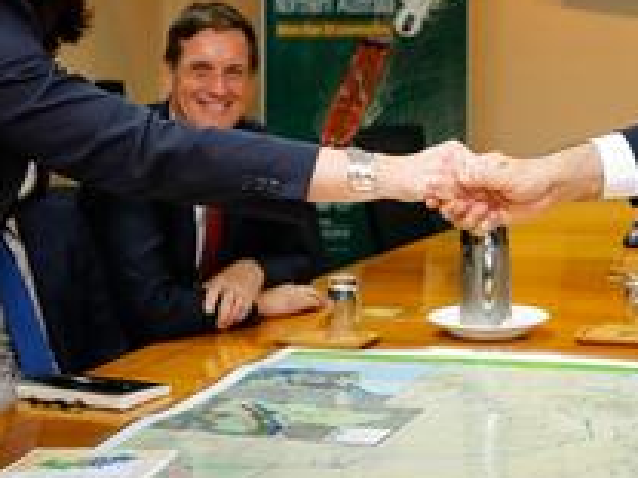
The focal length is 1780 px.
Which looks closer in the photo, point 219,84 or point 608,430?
point 608,430

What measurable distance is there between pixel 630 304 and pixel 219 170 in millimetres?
1220

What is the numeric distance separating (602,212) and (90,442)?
2.81 meters

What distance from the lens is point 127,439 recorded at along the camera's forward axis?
7.53 ft

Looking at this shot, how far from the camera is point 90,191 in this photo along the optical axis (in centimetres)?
354

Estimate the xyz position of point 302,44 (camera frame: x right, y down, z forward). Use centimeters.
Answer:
(-7, -80, 731)

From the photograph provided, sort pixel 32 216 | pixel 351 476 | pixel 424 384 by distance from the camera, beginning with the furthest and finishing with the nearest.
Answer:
pixel 32 216 → pixel 424 384 → pixel 351 476

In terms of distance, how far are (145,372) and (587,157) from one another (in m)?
0.77

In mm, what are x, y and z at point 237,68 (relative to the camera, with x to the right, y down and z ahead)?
(-167, -353, 3719)

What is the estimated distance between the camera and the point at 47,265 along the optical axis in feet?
11.1

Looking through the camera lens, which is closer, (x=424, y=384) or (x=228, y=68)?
(x=424, y=384)

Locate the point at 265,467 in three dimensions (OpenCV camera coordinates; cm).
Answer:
(-6, 27, 214)

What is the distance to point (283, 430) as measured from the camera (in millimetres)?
2320

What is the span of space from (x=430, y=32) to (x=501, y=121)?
564 millimetres

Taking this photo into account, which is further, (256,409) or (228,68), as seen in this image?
(228,68)

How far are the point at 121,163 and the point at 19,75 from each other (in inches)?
7.4

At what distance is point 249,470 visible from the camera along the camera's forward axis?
213cm

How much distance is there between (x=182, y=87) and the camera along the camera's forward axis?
3.73 m

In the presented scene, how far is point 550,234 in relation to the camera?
4.43 meters

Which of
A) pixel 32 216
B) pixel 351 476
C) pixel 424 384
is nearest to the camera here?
pixel 351 476

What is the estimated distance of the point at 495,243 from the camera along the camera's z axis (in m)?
3.00

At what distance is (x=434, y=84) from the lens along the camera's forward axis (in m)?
7.36

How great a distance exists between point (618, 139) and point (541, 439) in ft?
1.36
